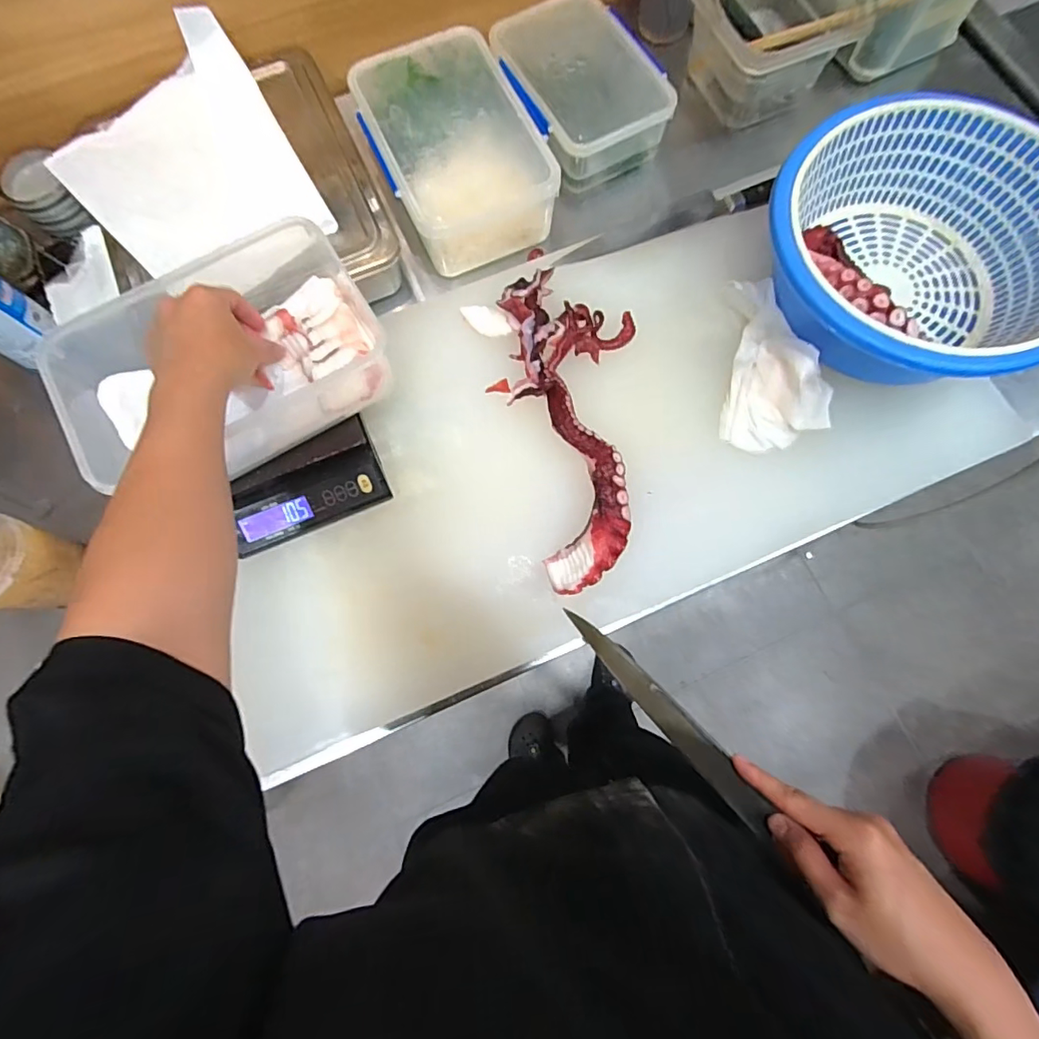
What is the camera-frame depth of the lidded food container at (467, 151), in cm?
57.3
